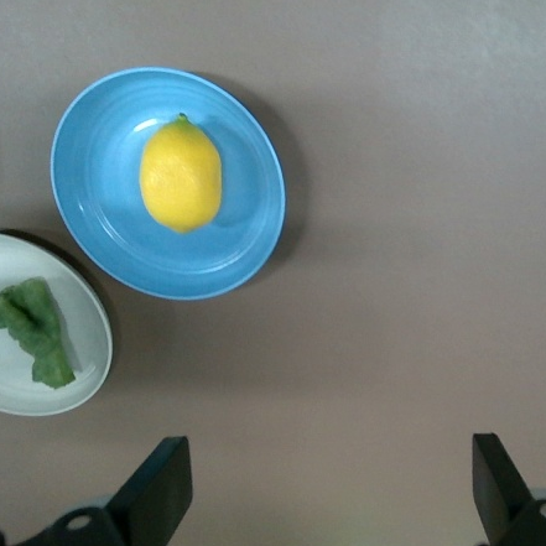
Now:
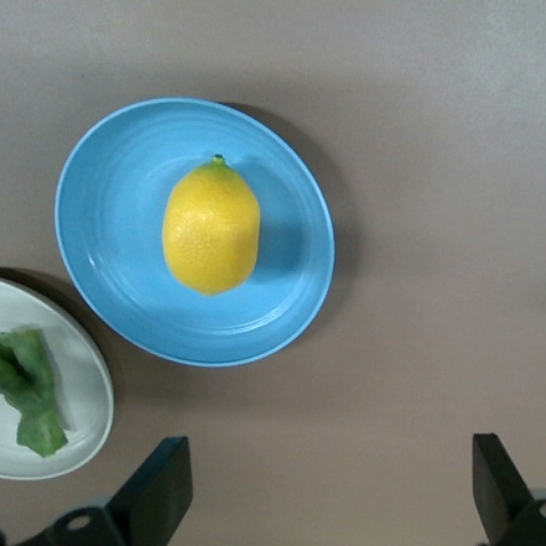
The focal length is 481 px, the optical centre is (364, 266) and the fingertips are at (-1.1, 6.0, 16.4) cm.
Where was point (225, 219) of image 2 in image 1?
[189, 162]
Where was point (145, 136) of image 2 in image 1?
[123, 103]
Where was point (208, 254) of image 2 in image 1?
[177, 192]
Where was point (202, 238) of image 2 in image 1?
[171, 179]
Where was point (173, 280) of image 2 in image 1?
[151, 221]
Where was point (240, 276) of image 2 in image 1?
[206, 212]
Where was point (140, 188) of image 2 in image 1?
[122, 148]
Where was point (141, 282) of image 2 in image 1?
[126, 230]
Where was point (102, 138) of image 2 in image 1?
[87, 103]
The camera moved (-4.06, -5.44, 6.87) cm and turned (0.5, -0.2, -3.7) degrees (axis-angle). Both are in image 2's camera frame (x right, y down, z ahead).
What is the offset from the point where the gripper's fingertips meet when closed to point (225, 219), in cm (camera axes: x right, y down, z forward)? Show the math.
Match in image 1: (189, 162)
Lens distortion: small
Without the rotation = (189, 162) rotated by (-0.5, 0.2, 3.7) degrees = (198, 156)
Parallax in y = 156 - 219 = -63 px
Pixels from centre = 156 - 266 = -110 px
Depth = (focal length · move down - pixels from centre · move ahead) / parallax = (481 · (-5.44) - (-110) · 6.87) / (-63) = (-2616.64 - (-755.7)) / (-63) = -1860.94 / (-63) = 29.5 cm
Right of the camera = (x - centre x) · depth / focal length = (225 - 364) · 29.5 / 481 = -8.5 cm
Down from the camera = (y - centre y) · depth / focal length = (219 - 266) · 29.5 / 481 = -2.9 cm
Offset = (right, down, depth) - fingertips = (-8.5, -2.9, 29.5) - (-1.1, 6.0, 16.4) = (-7.4, -8.9, 13.1) cm
Between the fingers? no
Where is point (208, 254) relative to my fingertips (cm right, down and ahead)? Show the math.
Match in image 1: (177, 192)
Lens distortion: small
Without the rotation = (177, 192) rotated by (-0.5, 0.2, 3.7) degrees = (184, 185)
Parallax in y = 185 - 254 = -69 px
Pixels from centre = 185 - 266 = -81 px
Depth = (focal length · move down - pixels from centre · move ahead) / parallax = (481 · (-5.44) - (-81) · 6.87) / (-69) = (-2616.64 - (-556.47)) / (-69) = -2060.17 / (-69) = 29.9 cm
Right of the camera = (x - centre x) · depth / focal length = (208 - 364) · 29.9 / 481 = -9.7 cm
Down from the camera = (y - centre y) · depth / focal length = (254 - 266) · 29.9 / 481 = -0.7 cm
Offset = (right, down, depth) - fingertips = (-9.7, -0.7, 29.9) - (-1.1, 6.0, 16.4) = (-8.6, -6.7, 13.5) cm
Between the fingers? no
